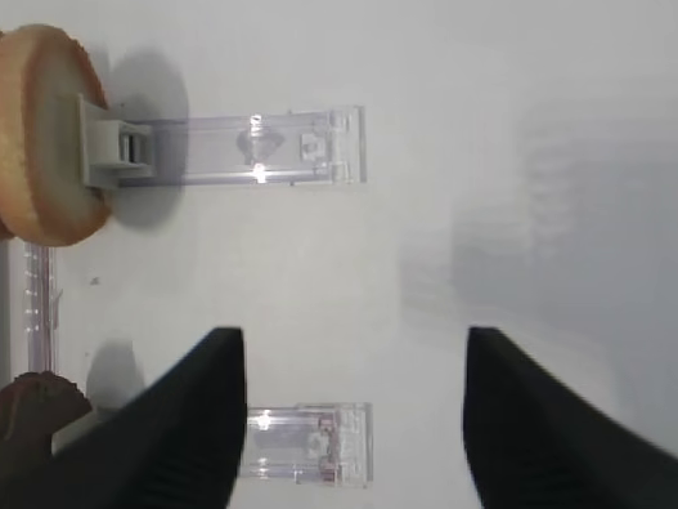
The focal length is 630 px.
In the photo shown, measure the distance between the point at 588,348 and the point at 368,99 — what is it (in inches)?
6.24

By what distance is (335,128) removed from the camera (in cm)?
30.8

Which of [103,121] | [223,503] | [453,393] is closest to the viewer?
[223,503]

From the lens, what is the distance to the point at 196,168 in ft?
1.050

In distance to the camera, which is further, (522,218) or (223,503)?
(522,218)

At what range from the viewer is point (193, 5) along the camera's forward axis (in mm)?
317

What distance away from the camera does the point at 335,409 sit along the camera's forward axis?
31.6cm

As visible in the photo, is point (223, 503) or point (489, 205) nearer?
point (223, 503)

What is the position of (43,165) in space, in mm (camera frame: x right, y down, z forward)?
(-114, -34, 247)

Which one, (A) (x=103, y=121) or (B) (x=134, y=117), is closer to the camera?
(A) (x=103, y=121)

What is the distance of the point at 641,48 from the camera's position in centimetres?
28.5

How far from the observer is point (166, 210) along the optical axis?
1.062 feet

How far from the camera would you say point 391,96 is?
0.303 meters

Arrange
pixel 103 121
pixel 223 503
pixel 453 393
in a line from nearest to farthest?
pixel 223 503
pixel 103 121
pixel 453 393

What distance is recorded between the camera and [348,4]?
30.5 cm

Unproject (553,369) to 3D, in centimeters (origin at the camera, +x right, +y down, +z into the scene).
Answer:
(10.2, 5.4, 29.9)

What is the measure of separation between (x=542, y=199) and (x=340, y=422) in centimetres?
14.7

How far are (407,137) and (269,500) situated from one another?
19.5 centimetres

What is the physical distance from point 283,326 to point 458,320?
8.7 centimetres

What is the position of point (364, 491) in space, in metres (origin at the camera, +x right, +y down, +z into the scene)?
(0.013, 0.118, 0.316)

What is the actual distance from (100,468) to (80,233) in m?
0.231

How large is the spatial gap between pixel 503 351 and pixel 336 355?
0.214m

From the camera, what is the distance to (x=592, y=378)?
29.6cm
